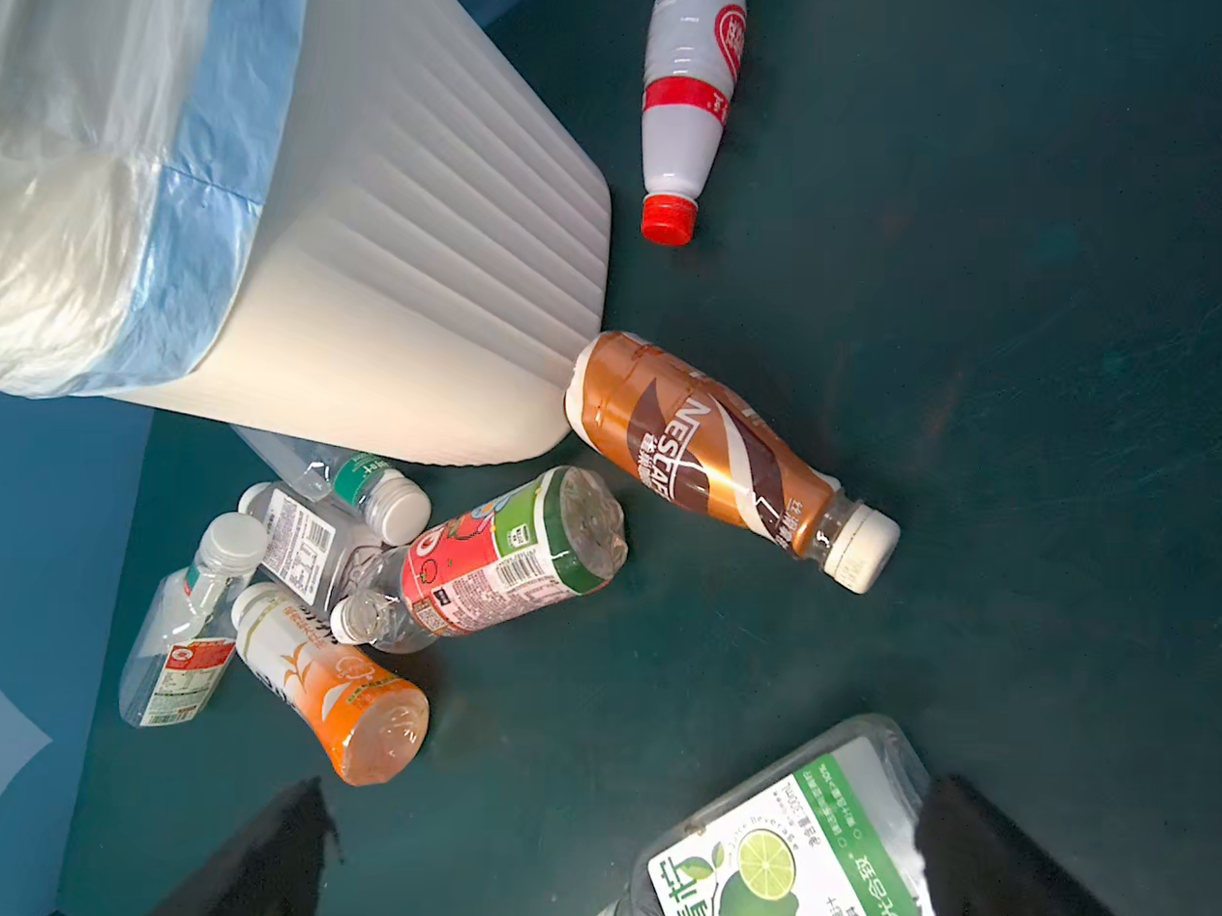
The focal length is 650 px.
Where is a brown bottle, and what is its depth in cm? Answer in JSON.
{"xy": [648, 409], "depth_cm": 30.0}
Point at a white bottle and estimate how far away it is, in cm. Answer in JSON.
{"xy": [700, 14], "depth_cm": 35.6}
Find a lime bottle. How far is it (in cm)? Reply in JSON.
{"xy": [777, 893], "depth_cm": 24.2}
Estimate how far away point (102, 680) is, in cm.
70.6
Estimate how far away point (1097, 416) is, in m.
0.25
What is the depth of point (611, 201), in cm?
42.7
